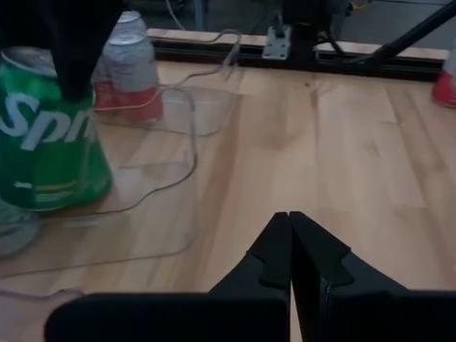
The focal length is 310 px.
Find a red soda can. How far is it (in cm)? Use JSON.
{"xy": [127, 48], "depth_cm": 40.4}
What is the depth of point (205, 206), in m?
0.37
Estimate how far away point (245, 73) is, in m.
0.63
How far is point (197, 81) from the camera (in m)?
0.60
